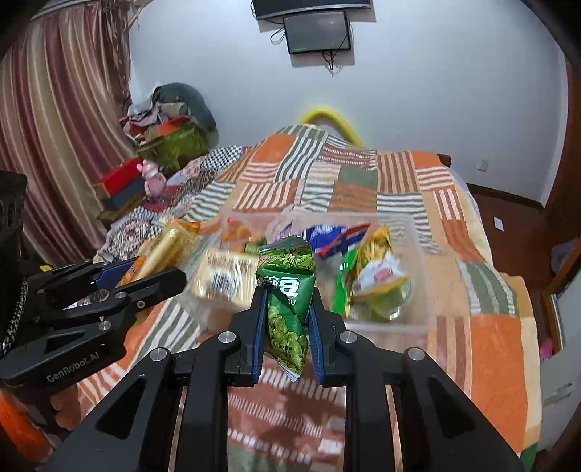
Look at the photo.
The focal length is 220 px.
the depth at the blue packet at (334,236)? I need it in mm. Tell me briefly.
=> The blue packet at (334,236) appears at a camera distance of 238 mm.
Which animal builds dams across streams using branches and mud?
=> A beaver
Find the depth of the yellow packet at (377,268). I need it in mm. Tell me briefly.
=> The z-distance from the camera to the yellow packet at (377,268) is 190 mm.
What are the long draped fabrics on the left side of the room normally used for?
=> Covering a window
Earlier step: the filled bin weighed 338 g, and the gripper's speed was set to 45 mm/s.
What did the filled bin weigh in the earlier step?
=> 338 g
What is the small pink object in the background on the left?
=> A stuffed toy
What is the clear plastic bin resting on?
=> A striped patchwork cover
